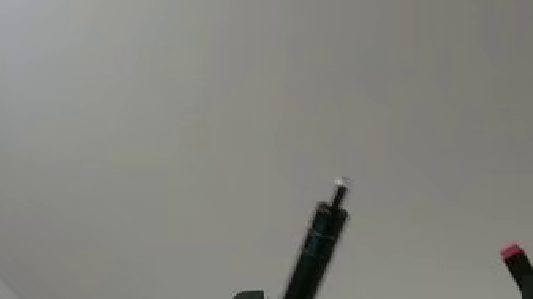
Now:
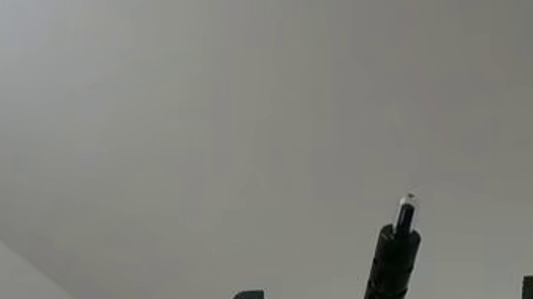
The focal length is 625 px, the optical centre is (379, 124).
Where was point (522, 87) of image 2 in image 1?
[466, 131]
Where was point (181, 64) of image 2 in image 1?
[157, 67]
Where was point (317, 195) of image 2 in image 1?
[266, 208]
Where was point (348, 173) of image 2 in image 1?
[299, 190]
